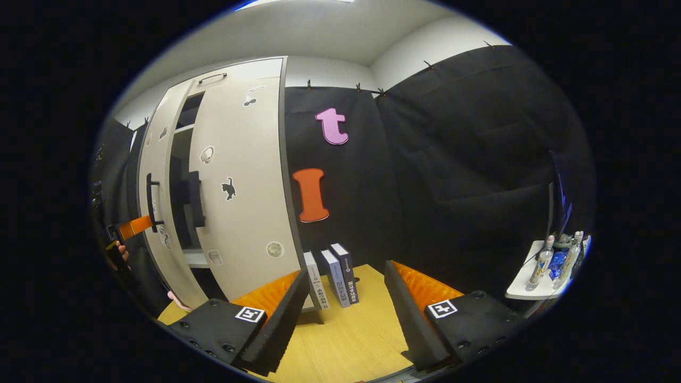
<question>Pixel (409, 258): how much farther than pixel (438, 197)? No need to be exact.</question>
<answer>Estimated 200 millimeters.</answer>
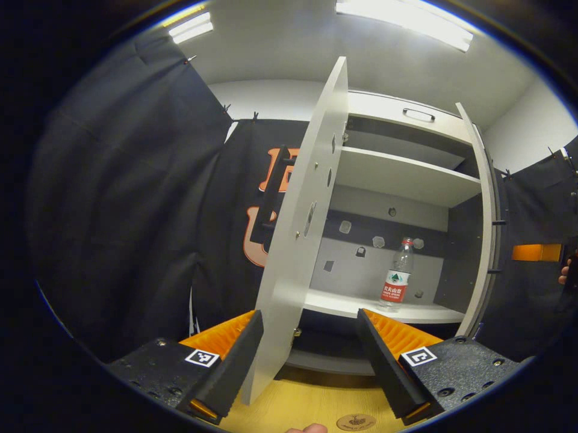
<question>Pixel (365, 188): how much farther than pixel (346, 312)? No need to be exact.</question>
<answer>Estimated 309 millimeters.</answer>
